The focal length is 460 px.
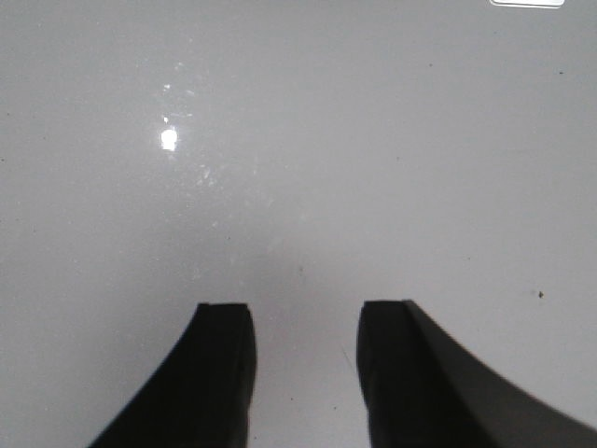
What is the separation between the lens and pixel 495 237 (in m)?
0.303

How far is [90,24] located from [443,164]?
28.7cm

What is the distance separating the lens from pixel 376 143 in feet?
1.072

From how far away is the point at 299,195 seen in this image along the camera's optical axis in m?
0.311

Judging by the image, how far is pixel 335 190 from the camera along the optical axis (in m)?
0.313

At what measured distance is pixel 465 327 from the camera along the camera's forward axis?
0.282m

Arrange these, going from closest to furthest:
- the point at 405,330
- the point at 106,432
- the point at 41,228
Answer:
the point at 106,432, the point at 405,330, the point at 41,228

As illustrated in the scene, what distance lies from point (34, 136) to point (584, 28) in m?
0.425

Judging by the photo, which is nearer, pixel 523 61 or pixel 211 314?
pixel 211 314

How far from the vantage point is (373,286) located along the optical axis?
0.290m

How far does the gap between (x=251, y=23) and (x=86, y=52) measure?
0.127 metres

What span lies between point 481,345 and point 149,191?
0.762ft

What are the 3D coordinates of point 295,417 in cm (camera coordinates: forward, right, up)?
(26.2, 0.0, -11.6)

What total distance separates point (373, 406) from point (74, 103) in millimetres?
321

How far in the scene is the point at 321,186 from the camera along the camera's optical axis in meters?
0.314

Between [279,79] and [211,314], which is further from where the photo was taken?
[279,79]

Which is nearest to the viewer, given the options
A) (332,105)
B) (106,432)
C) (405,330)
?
(106,432)

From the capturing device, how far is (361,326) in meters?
0.112

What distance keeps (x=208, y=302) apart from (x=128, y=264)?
58 mm

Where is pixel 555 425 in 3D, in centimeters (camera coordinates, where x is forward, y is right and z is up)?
(6.6, 3.7, -3.0)

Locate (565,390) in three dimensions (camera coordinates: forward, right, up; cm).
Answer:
(27.0, 15.8, -10.3)

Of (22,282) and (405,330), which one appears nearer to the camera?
(405,330)

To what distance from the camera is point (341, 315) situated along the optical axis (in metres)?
0.283
